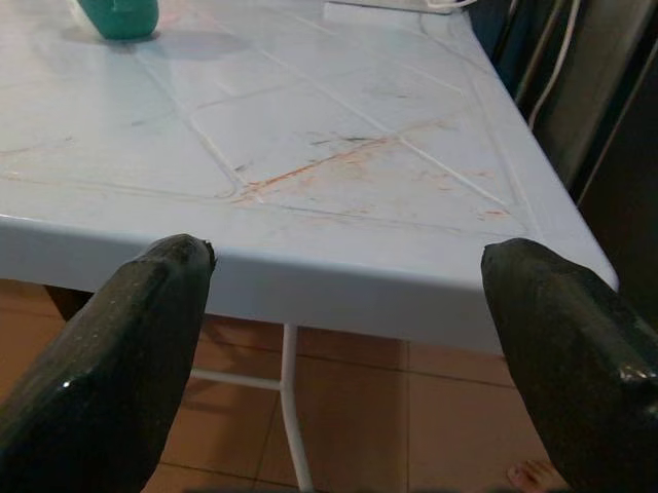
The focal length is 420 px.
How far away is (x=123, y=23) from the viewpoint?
14.09 inches

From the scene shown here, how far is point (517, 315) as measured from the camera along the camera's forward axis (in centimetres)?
8.4

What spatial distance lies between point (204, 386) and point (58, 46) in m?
0.761

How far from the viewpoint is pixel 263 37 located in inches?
16.17

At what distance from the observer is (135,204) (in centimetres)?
18.3

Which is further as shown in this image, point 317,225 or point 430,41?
point 430,41

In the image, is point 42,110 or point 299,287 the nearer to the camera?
point 299,287

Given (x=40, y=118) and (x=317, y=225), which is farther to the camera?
(x=40, y=118)

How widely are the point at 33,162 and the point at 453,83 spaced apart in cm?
29.8

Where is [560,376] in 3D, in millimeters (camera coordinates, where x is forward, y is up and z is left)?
(70, -22, -38)

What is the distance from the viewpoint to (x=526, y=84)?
0.835m

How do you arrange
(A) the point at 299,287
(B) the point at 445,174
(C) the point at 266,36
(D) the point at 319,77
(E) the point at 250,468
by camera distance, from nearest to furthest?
(A) the point at 299,287 → (B) the point at 445,174 → (D) the point at 319,77 → (C) the point at 266,36 → (E) the point at 250,468

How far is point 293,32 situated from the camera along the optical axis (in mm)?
439

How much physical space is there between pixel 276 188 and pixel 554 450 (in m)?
0.160

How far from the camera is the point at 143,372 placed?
0.213ft

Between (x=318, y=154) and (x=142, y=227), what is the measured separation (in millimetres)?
105

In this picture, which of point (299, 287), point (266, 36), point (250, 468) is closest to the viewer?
point (299, 287)

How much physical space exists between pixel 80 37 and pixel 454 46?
35.8 centimetres

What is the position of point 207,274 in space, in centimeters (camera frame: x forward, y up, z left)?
(10.0, -0.8, 3.0)

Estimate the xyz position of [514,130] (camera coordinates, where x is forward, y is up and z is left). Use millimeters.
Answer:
(277, 74, -121)

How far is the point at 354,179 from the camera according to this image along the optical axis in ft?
0.728

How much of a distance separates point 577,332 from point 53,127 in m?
0.270

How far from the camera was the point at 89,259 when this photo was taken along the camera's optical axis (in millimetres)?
175
